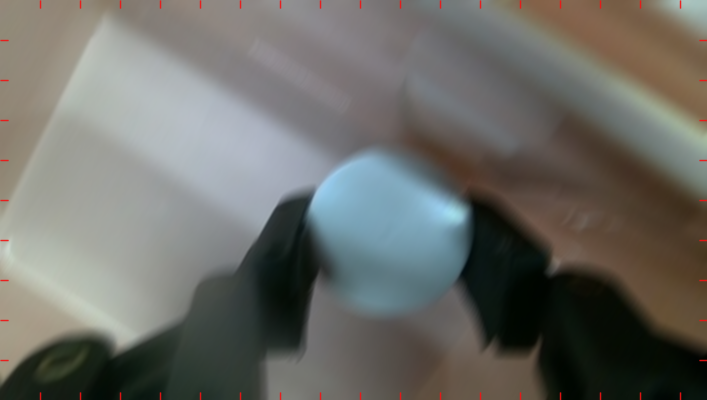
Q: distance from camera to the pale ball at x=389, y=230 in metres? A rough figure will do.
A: The camera is 0.09 metres from the pale ball at x=389, y=230.
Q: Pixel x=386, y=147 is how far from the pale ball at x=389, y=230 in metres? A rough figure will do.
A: Around 0.07 metres.
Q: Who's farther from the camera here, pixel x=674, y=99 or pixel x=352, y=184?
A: Pixel x=674, y=99 is farther.
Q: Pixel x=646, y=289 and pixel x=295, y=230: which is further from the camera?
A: That would be pixel x=646, y=289.
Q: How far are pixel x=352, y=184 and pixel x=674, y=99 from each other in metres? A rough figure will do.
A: Just about 0.14 metres.
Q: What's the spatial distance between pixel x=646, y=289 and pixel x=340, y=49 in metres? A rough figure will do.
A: The distance is about 0.16 metres.
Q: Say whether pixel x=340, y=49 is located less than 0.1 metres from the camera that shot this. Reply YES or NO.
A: NO.
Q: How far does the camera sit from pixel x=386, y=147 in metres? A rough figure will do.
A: 0.15 metres or so.
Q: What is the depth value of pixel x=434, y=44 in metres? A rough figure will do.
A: The depth is 0.14 metres.
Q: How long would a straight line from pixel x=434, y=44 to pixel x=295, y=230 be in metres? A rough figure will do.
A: About 0.10 metres apart.
